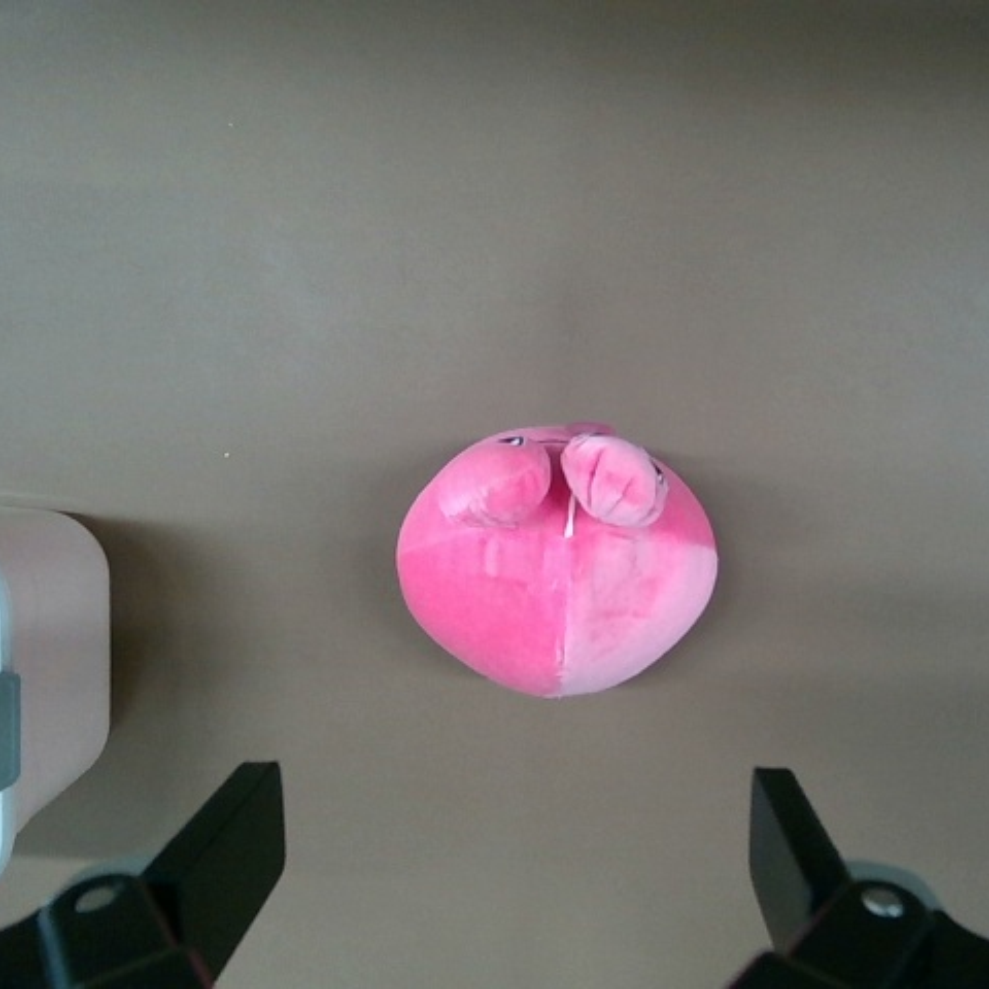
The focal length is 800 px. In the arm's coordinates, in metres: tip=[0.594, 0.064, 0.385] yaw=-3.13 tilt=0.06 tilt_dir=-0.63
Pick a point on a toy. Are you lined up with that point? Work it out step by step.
Toy: pixel (557, 551)
Spot straight below the gripper: (576, 575)
Error right in the image ≈ -0.010 m
Error up in the image ≈ 0.013 m
Image right, in the arm's axes = (cos(yaw), sin(yaw)) = (cos(-3.13), sin(-3.13)) = (-1.000, -0.012)
Image up, in the arm's axes = (-sin(yaw), cos(yaw)) = (0.012, -1.000)
Move = error right · image right + error up · image up = -0.010 · (-1.000, -0.012) + 0.013 · (0.012, -1.000) = (0.010, -0.013) m
New position = tip + move = (0.594, 0.064) + (0.010, -0.013) = (0.604, 0.051) m
Length of the move = √(0.010² + (-0.013)²) = 0.016 m
Lined up (within 0.02 m)? 0.016 < 0.02, so yes
